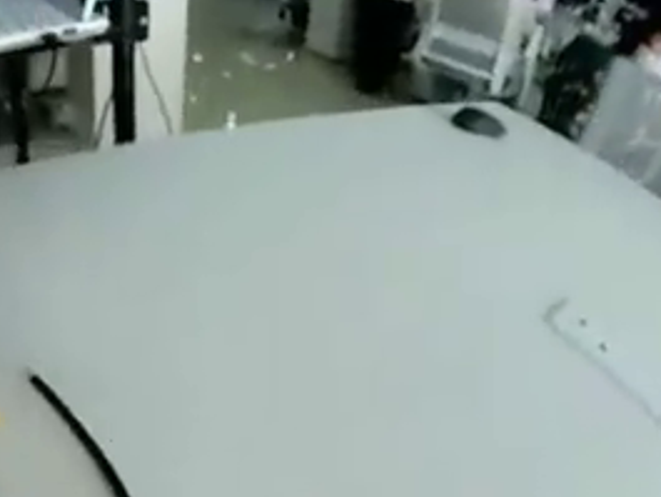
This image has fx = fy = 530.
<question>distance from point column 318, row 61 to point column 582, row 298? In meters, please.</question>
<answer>I'd say 3.864 meters.</answer>
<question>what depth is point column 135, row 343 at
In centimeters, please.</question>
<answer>Approximately 33.7 centimeters.</answer>
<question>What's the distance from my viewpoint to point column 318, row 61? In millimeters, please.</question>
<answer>About 4050 millimeters from the camera.</answer>
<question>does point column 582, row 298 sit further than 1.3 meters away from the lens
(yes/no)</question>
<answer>No.</answer>
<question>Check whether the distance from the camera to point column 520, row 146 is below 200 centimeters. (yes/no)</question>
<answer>Yes.</answer>
